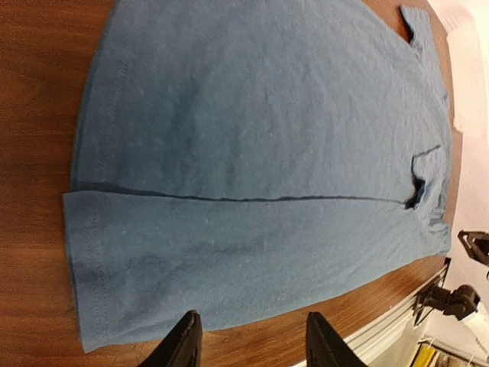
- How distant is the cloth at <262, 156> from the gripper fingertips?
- From the end effector fingertips to the cloth at <262, 156> it is 5.1 inches.
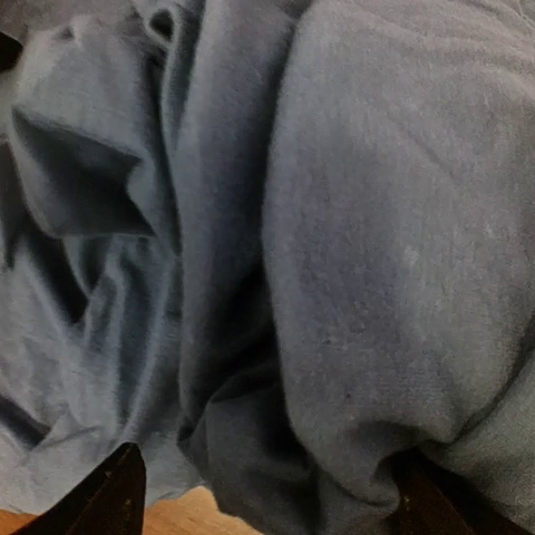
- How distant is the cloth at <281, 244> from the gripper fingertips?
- From the end effector fingertips to the cloth at <281, 244> it is 2.4 inches.
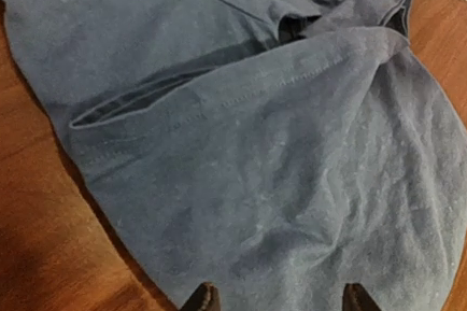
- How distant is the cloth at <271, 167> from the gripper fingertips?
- From the end effector fingertips to the cloth at <271, 167> it is 3.3 inches.
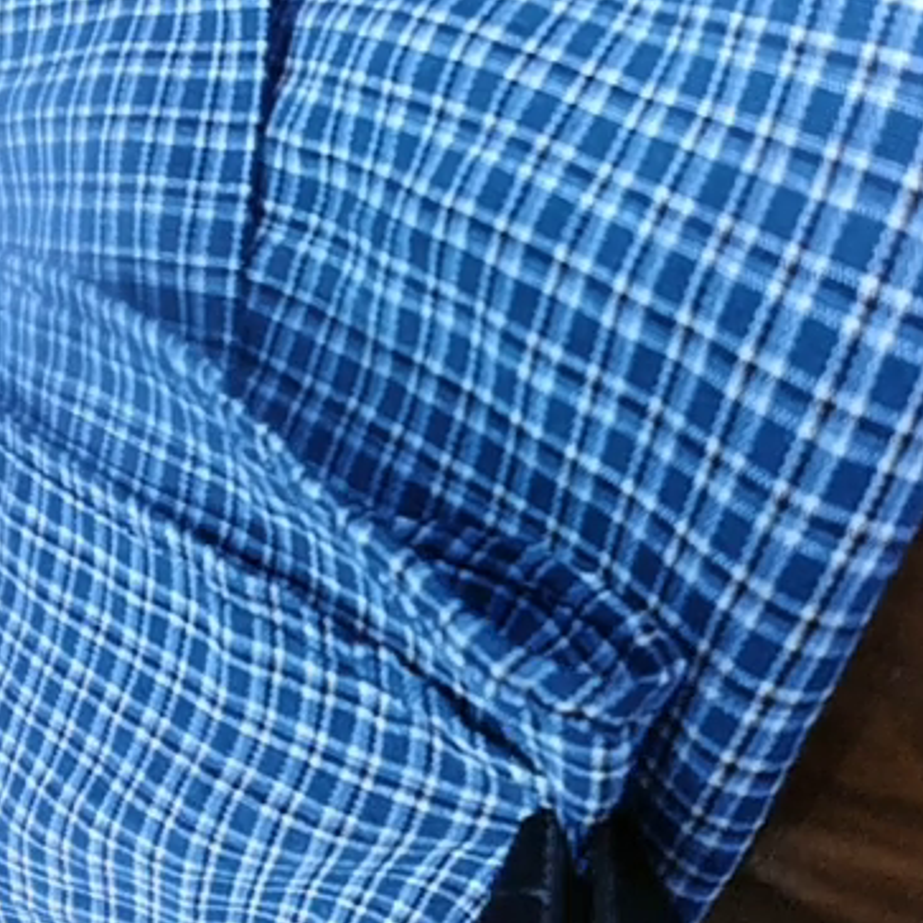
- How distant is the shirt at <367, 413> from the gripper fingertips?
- From the end effector fingertips to the shirt at <367, 413> it is 2.3 inches.
